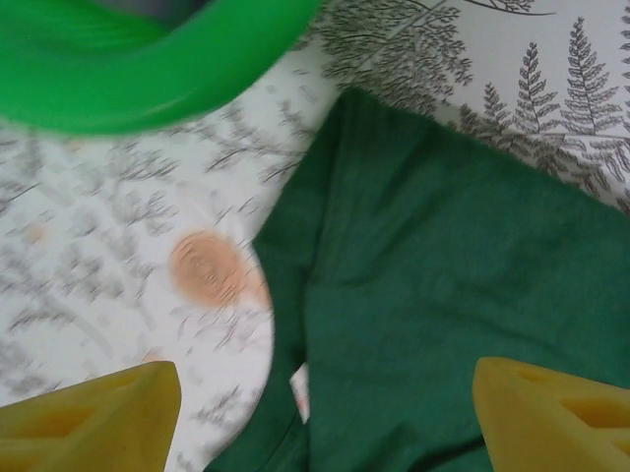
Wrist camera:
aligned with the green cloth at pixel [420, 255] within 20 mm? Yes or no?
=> No
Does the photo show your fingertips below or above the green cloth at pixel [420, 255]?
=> The fingertips appear below the green cloth at pixel [420, 255] in the photo.
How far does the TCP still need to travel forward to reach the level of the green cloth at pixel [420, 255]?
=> It's 6.8 cm.
